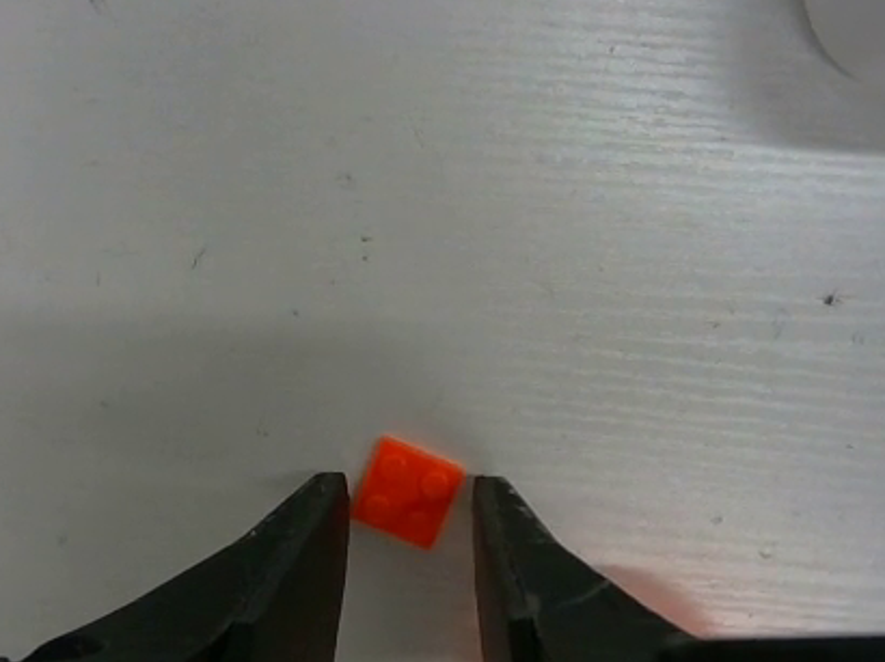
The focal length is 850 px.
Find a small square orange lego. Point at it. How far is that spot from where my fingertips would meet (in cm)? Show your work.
Where the fingertips would meet: at (420, 494), depth ≈ 14.9 cm
Small square orange lego: at (409, 488), depth ≈ 15.2 cm
Ahead = object depth − fingertip depth = 15.2 − 14.9 = 0.3 cm
Right of the fingertips ≈ -0.2 cm
Down from the fingertips ≈ -0.1 cm
Distance = √(ahead² + right² + down²) = √(0.3² + (-0.2)² + (-0.1)²) = 0.4 cm
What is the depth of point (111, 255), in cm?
14.6
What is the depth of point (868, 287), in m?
0.146
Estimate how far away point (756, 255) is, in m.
0.145
